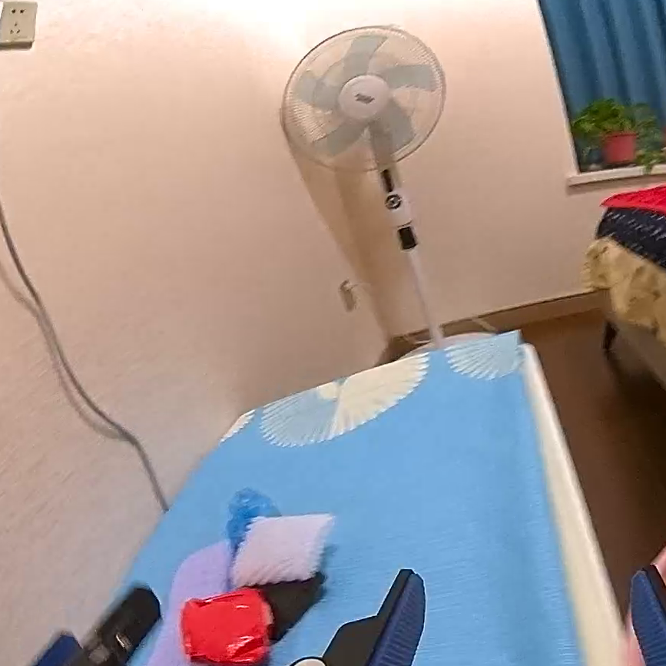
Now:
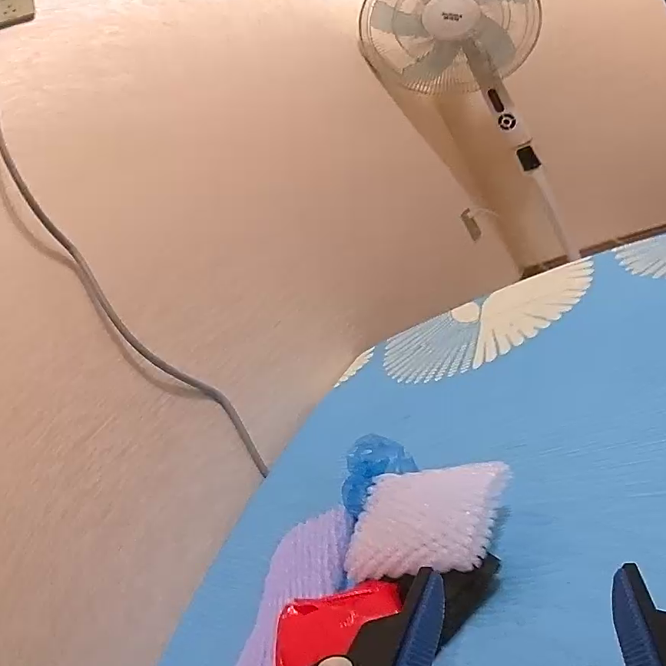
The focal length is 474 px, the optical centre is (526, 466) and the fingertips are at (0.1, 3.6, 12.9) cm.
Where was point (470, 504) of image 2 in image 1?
[308, 539]
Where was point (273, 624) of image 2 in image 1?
[178, 617]
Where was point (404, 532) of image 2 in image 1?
[268, 555]
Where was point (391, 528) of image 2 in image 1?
[260, 552]
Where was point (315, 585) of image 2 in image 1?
[209, 590]
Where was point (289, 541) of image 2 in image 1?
[190, 561]
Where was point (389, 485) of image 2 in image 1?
[260, 525]
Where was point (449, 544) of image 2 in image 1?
[294, 563]
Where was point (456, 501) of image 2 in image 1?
[300, 537]
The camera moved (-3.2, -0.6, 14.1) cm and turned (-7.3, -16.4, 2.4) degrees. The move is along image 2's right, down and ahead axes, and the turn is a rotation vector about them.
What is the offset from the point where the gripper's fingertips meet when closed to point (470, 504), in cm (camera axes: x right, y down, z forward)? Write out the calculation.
In image 1: (308, 539)
Lens distortion: too large to triangulate
Estimated depth ≈ 21.3 cm
Right of the camera = (x - centre x) · depth / focal length = (470 - 526) · 21.3 / 474 = -2.5 cm
Down from the camera = (y - centre y) · depth / focal length = (504 - 466) · 21.3 / 474 = 1.7 cm
Offset = (right, down, depth) - fingertips = (-2.5, 1.7, 21.3) - (0.1, 3.6, 12.9) = (-2.6, -1.9, 8.4) cm
Between the fingers? no
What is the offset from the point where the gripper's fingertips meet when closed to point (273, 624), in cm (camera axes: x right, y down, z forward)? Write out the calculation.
In image 1: (178, 617)
Lens distortion: too large to triangulate
Estimated depth ≈ 24.7 cm
Right of the camera ≈ -15.5 cm
Down from the camera ≈ 9.6 cm
Offset = (right, down, depth) - fingertips = (-15.5, 9.6, 24.7) - (0.1, 3.6, 12.9) = (-15.6, 6.0, 11.8) cm
Between the fingers? no
